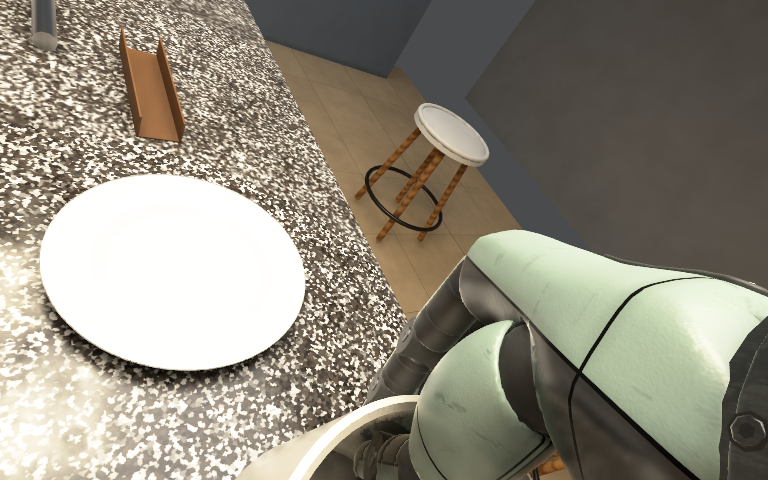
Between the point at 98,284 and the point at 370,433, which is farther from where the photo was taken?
the point at 98,284

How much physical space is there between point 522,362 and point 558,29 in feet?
15.541

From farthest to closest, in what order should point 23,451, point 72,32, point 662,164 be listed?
point 662,164, point 72,32, point 23,451

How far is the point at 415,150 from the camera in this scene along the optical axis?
3.287m

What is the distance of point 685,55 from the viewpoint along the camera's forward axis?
3.251 m

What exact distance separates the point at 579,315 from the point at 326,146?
8.798ft

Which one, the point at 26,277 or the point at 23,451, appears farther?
the point at 26,277

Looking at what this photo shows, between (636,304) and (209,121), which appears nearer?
(636,304)

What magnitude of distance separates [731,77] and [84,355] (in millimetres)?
4053

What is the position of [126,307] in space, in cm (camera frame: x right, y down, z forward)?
(-24.5, 6.4, 40.1)

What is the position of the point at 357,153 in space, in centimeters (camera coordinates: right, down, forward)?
(-17.6, -57.4, 279.6)

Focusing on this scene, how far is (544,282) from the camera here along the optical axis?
88 mm

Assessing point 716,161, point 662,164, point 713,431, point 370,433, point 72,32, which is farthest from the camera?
point 662,164

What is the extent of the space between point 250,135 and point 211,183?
0.175 m

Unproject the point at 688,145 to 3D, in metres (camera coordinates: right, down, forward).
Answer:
(2.341, -0.726, 3.237)

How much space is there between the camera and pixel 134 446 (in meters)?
0.340

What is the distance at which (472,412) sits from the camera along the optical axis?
0.284 feet

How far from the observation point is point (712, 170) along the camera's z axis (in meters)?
3.123

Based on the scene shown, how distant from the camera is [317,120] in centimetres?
281.2

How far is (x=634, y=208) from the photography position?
11.566 feet

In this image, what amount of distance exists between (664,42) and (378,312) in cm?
394.8

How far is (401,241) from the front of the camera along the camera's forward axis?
7.863ft

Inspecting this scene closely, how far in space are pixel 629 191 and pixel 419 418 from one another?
13.284ft
